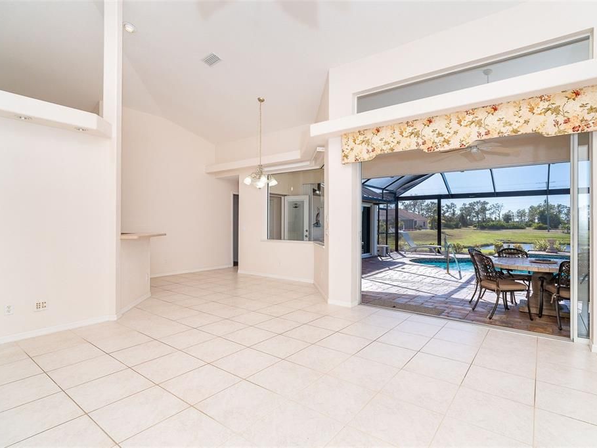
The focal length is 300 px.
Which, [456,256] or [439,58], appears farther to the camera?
[456,256]

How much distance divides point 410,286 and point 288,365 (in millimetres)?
3968

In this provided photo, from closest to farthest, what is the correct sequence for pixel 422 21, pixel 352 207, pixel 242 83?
pixel 422 21
pixel 352 207
pixel 242 83

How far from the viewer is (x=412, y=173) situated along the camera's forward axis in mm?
6376

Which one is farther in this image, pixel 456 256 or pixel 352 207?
pixel 456 256

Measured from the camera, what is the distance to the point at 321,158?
18.1ft

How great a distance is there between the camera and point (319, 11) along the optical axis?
11.4 feet

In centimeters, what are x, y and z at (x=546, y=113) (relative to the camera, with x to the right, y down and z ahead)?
(238, -106, 276)

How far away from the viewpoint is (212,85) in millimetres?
5424

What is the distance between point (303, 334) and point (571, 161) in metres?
3.25

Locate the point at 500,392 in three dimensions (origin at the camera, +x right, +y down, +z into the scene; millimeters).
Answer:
(1424, 1185, 2030)

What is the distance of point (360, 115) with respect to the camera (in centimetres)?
379

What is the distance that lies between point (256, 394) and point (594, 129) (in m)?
3.60

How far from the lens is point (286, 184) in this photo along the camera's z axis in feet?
22.6

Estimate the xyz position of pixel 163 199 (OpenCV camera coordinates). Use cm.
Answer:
(-308, -56, 691)

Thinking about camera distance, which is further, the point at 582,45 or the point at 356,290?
the point at 356,290

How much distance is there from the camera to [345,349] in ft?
9.17

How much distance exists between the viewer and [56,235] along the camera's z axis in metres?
3.43

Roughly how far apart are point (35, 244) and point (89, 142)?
4.26ft

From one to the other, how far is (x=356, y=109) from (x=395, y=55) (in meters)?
0.80

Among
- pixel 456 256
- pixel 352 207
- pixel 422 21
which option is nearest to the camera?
pixel 422 21

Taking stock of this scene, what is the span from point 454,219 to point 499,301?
6.17 ft

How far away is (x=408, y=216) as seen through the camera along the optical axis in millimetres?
6532
